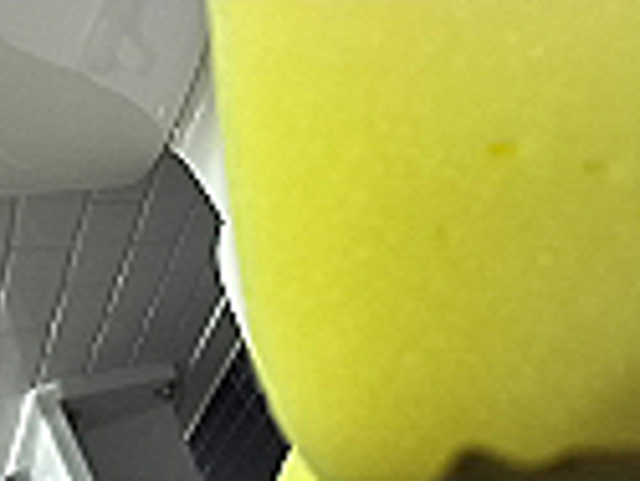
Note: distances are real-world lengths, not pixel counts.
d(the spot at pixel 48,422, the spot at pixel 94,355): 119 mm
the spot at pixel 120,268 distance from viewpoint: 692 mm
lens-to-spot at pixel 207,432 distance: 1194 mm
the spot at pixel 192,33 or the spot at pixel 79,258 farther away: the spot at pixel 79,258
range to the spot at pixel 94,355: 782 mm
